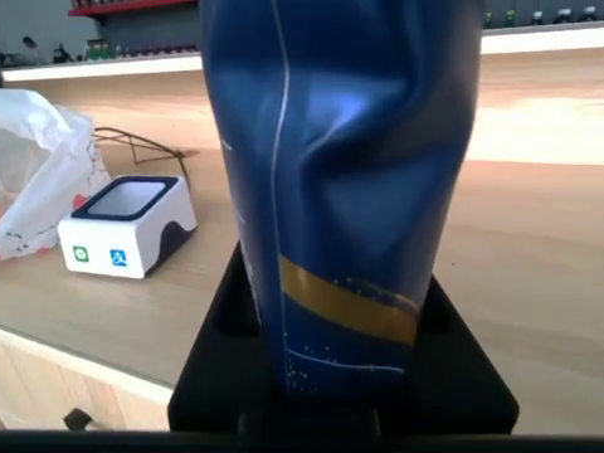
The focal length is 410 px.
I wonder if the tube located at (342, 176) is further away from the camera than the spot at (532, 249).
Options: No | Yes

No

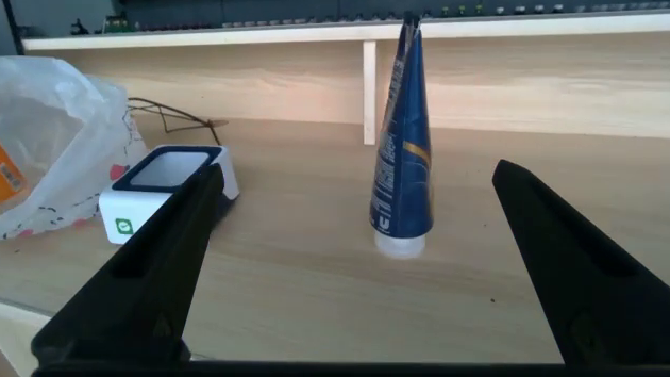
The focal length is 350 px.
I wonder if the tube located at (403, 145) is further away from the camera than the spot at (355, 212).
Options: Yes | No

No

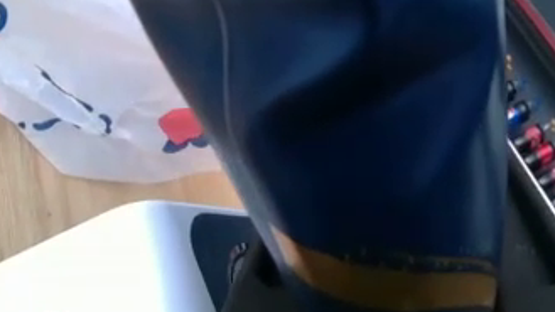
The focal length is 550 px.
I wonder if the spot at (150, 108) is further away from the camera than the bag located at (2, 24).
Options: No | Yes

Yes

